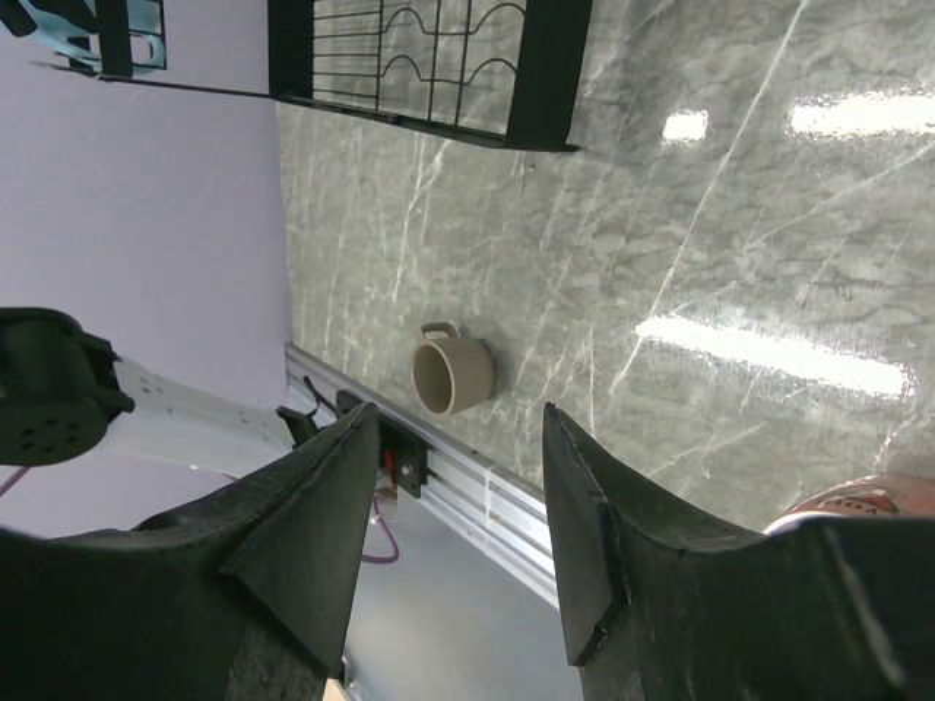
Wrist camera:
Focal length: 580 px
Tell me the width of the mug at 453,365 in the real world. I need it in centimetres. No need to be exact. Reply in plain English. Width-wise, the mug at 453,365 comes in at 7 centimetres.
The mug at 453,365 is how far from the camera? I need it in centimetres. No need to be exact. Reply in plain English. Measured from the camera, the mug at 453,365 is 46 centimetres away.
